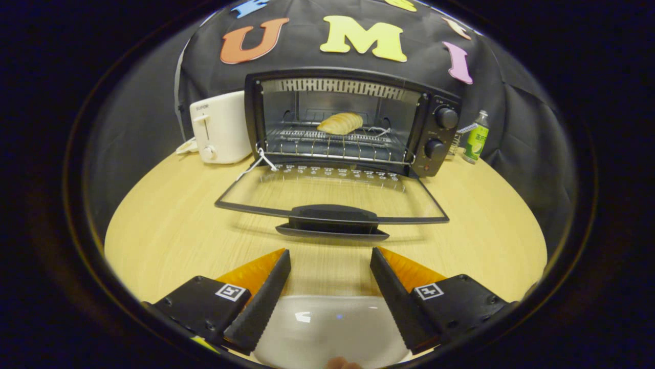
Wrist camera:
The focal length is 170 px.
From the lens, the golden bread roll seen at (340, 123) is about 30.1 centimetres away.
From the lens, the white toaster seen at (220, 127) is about 22.4 centimetres away.
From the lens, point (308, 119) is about 39.4 centimetres away.
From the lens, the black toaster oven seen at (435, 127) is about 19.9 centimetres away.
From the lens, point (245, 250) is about 15.1 centimetres away.
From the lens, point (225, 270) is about 12.4 centimetres away.
